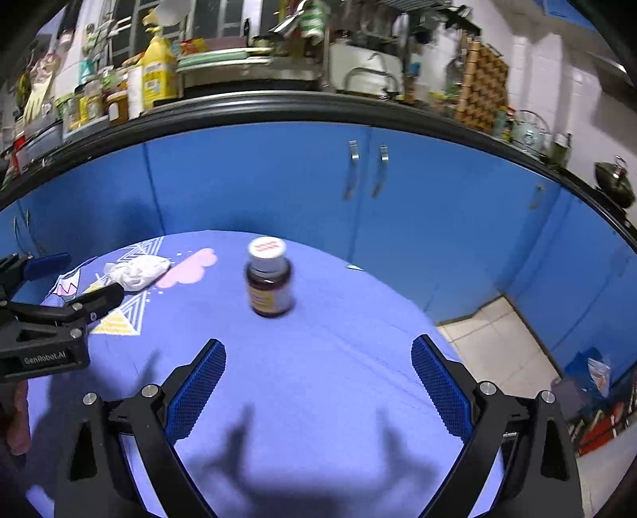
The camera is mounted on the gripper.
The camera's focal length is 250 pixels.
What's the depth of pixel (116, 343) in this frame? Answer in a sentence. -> It's 17.8 cm away.
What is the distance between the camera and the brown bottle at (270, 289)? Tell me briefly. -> Estimated at 20.4 cm.
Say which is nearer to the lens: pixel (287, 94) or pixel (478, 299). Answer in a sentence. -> The nearer one is pixel (287, 94).
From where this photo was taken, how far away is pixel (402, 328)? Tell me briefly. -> 23.0 cm.
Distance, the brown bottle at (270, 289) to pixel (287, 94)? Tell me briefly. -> roughly 32.5 cm
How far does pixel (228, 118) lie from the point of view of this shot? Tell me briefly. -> About 29.3 cm.
